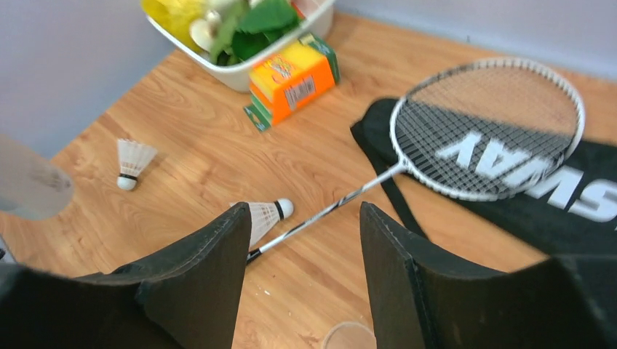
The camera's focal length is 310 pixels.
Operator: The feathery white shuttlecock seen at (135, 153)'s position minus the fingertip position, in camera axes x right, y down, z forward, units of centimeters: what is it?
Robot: [-26.7, -5.0, 35.0]
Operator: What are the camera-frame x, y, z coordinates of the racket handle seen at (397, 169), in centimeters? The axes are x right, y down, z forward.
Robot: [11.8, -0.5, 39.8]
